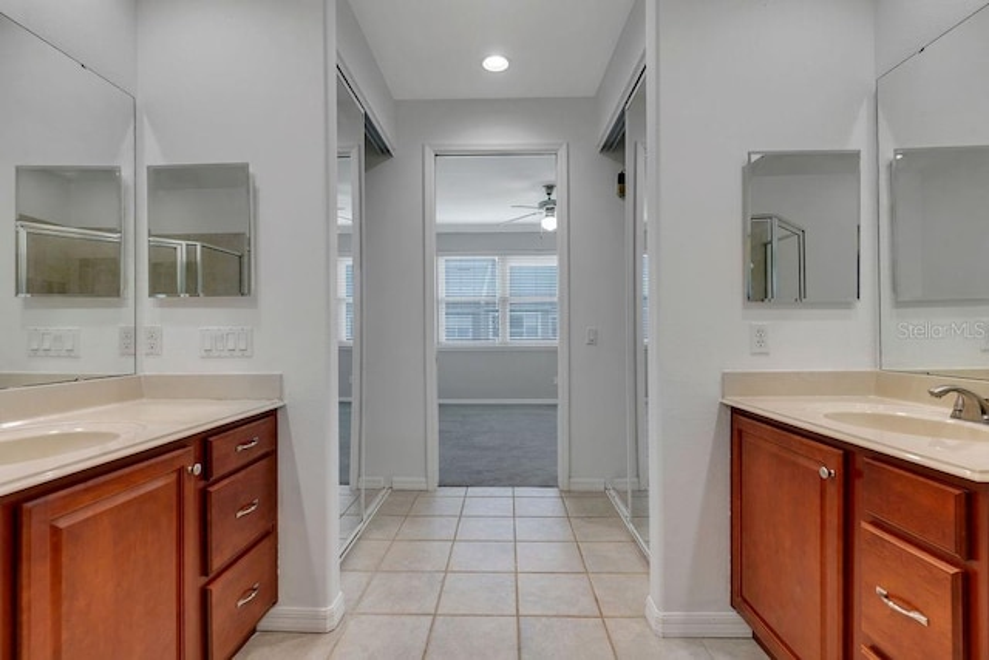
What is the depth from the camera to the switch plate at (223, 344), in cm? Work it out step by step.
Edge pixels: (199, 342), (252, 342)
True size across the view ≈ 20.4 cm
Size in pixels = 252 − 199 = 53 px
Focal length ≈ 520 px
Depth = focal length × true size ÷ size in pixels = 520 × 20.4 ÷ 53 = 200.2 cm
